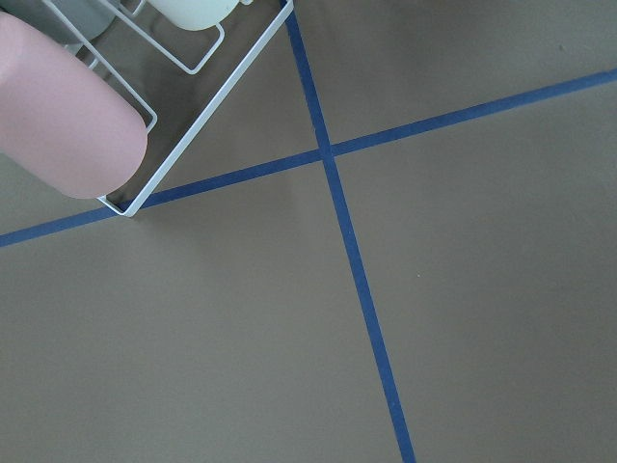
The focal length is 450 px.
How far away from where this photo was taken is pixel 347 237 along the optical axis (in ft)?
1.182

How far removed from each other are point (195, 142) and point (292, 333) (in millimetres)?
176

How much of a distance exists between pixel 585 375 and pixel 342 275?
201mm

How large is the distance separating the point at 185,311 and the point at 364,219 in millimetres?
163

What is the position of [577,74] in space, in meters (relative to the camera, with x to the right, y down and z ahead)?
(0.216, -0.128, 0.359)

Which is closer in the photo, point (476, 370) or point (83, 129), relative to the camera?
point (83, 129)

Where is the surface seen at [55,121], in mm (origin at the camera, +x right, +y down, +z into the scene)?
(-141, -63, 248)

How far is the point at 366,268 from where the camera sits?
0.358m

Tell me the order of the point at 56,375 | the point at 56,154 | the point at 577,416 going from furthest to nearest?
the point at 56,375 → the point at 577,416 → the point at 56,154

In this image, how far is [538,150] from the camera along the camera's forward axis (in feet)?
1.169

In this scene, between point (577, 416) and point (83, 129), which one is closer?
point (83, 129)

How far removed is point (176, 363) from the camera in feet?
1.183

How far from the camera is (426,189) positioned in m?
0.359

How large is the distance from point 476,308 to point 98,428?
12.45 inches

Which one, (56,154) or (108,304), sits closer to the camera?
(56,154)

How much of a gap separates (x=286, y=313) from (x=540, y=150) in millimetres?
240

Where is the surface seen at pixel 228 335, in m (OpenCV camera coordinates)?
(-0.065, 0.081, 0.360)

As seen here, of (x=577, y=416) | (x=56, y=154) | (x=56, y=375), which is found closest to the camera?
(x=56, y=154)

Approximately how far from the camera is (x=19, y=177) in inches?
14.92

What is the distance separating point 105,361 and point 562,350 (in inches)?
14.22

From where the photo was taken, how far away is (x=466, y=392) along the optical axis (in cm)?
34.7

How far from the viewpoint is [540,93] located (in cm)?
35.9

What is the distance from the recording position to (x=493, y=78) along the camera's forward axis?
0.362 meters
